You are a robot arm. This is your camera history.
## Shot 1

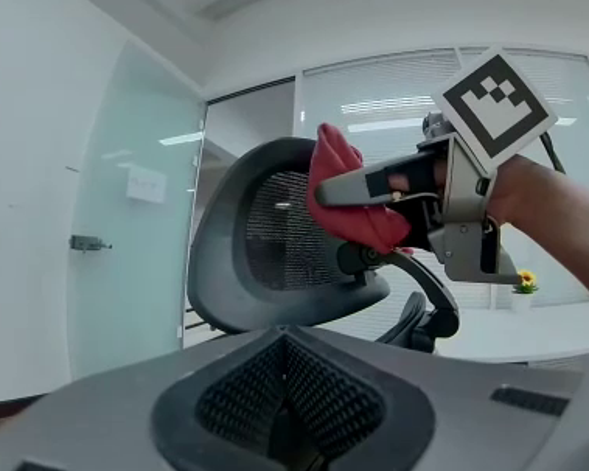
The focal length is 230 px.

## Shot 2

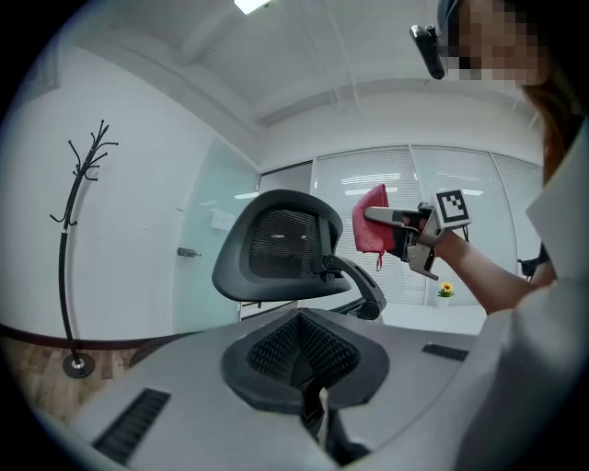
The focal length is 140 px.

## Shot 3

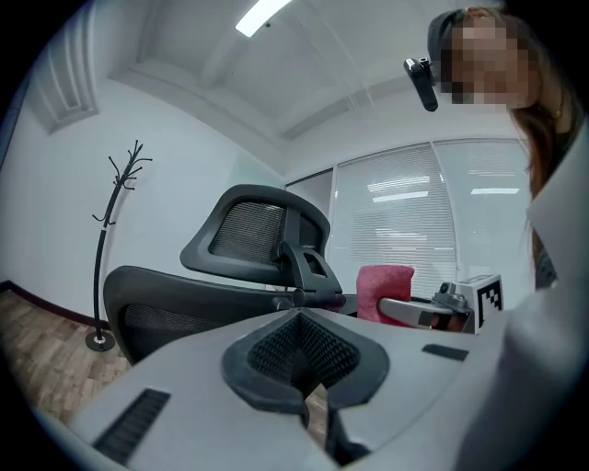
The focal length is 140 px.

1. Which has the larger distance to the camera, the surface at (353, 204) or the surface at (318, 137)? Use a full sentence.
Of the pair the surface at (353, 204) and the surface at (318, 137), the one farther out is the surface at (318, 137).
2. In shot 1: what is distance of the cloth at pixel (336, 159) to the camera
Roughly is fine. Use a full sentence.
The camera sees the cloth at pixel (336, 159) at a depth of 0.2 meters.
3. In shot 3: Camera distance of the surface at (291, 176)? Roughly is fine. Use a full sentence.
The distance from the camera to the surface at (291, 176) is 2.2 meters.
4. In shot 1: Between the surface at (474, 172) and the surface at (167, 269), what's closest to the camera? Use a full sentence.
Of the surface at (474, 172) and the surface at (167, 269), the camera is closer to the surface at (474, 172).
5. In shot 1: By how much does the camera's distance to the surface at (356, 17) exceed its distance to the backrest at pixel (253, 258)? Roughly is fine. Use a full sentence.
Along the optical axis, the surface at (356, 17) is offset behind the backrest at pixel (253, 258) by 1.2 meters.
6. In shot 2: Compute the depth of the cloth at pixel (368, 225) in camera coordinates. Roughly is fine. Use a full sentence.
The cloth at pixel (368, 225) sits 0.3 meters from the camera.
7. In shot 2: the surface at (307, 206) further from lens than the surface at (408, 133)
nope
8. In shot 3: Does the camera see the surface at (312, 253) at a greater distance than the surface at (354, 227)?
nope
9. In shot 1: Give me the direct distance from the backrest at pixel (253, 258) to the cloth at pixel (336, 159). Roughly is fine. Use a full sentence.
The distance from the backrest at pixel (253, 258) to the cloth at pixel (336, 159) is 0.1 meters.
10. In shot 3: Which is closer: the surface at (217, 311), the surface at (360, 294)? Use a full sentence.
Of the surface at (217, 311) and the surface at (360, 294), the camera is closer to the surface at (217, 311).
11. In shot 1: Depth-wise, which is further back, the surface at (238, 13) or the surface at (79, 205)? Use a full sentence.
Of the surface at (238, 13) and the surface at (79, 205), the one farther from the camera is the surface at (238, 13).
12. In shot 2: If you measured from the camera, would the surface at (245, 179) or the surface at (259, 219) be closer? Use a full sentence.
Comparing the surface at (245, 179) with the surface at (259, 219), the nearer to the camera is the surface at (259, 219).
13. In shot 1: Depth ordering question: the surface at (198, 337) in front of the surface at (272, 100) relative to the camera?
nope
